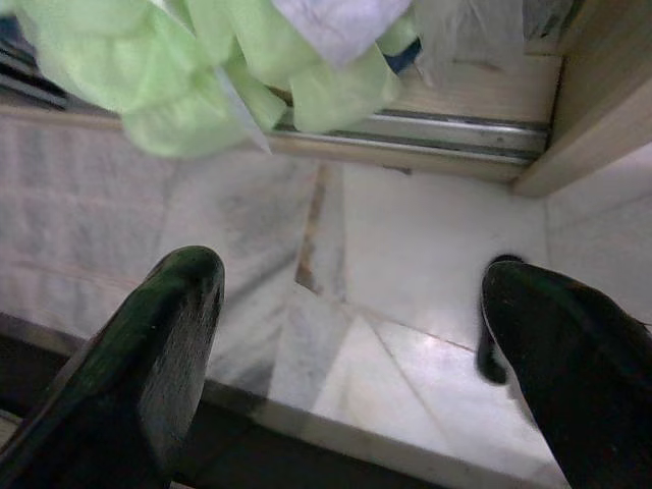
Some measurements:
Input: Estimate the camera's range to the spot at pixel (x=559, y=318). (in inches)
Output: 2.9 in.
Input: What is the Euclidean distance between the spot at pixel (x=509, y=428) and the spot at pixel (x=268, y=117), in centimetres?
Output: 53.0 cm.
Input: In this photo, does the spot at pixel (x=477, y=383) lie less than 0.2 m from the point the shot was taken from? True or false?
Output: False.
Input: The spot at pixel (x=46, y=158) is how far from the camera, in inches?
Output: 32.5 in.
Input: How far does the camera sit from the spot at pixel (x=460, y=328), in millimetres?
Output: 623 mm.
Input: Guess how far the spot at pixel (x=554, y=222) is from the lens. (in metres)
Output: 0.592 m.
